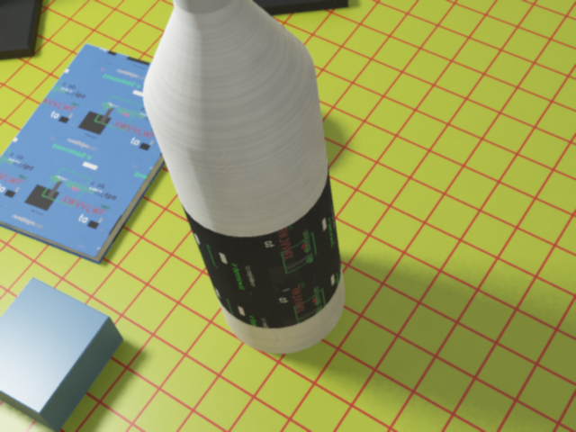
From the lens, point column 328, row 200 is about 0.536 meters away.
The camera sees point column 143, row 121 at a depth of 0.747 meters.
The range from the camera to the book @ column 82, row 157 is 0.734 meters.
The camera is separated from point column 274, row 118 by 0.439 meters.
